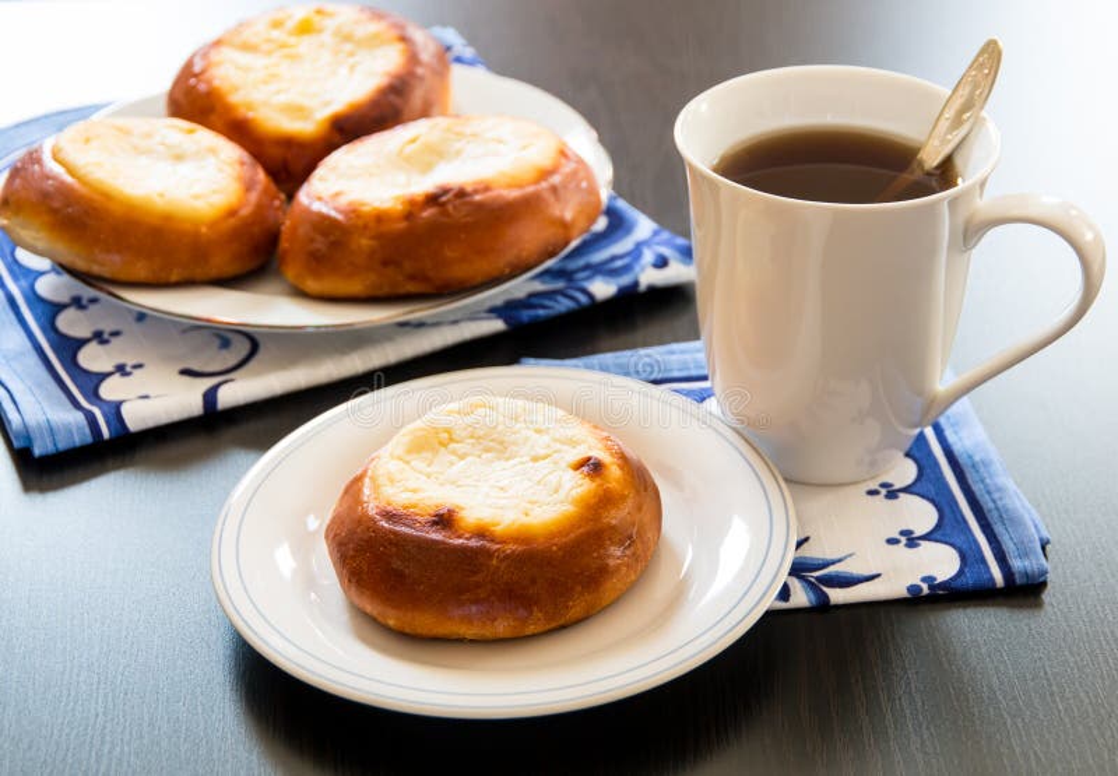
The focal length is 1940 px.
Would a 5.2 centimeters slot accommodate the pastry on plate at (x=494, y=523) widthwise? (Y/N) N
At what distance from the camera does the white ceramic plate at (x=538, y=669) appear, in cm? roughly 53.7 centimeters
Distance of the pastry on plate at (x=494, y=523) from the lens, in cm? roughly 54.7 centimeters
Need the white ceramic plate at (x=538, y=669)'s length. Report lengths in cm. roughly 16.9 centimeters
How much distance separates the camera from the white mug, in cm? roughly 57.8 centimeters
